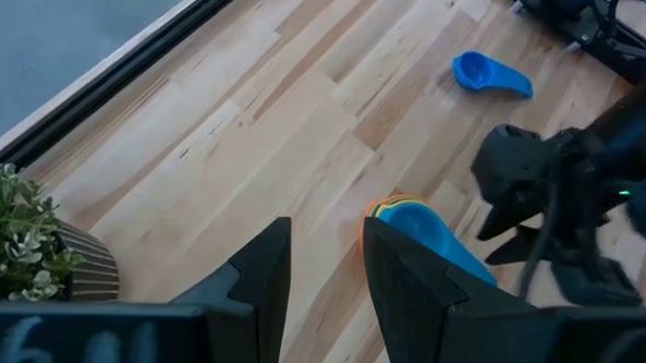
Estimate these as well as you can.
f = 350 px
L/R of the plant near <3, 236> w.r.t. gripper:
Left.
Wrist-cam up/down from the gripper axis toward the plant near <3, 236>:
Down.
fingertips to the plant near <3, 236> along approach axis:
6cm.
